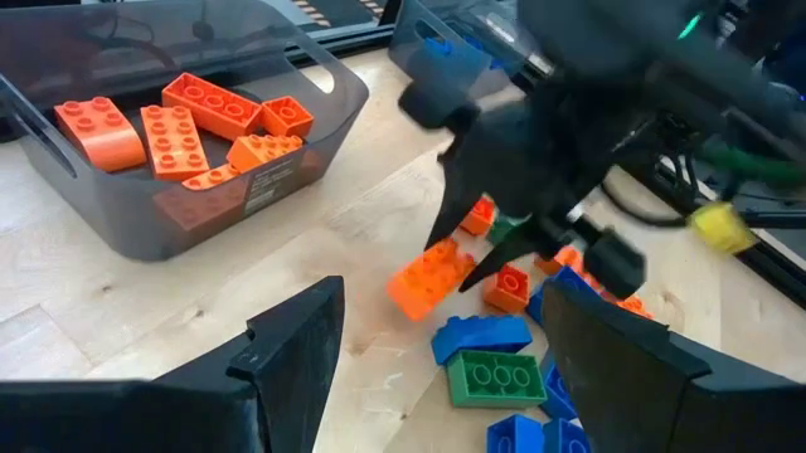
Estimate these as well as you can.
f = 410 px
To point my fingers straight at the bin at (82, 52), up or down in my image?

Up

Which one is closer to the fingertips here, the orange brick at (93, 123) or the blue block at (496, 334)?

The blue block

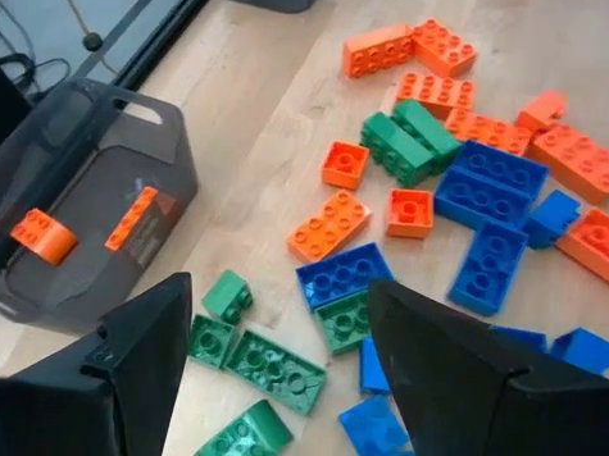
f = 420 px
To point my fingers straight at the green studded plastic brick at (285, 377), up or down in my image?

Down

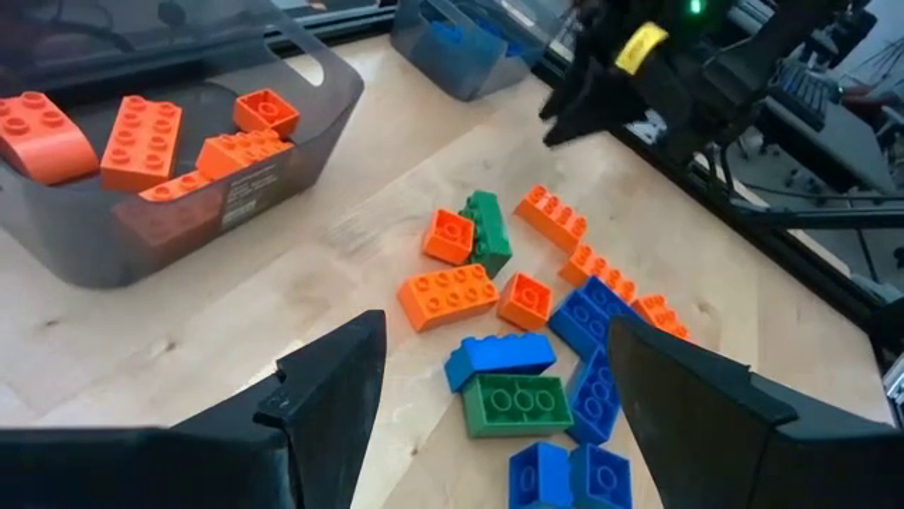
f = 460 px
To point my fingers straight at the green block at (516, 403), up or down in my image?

Down

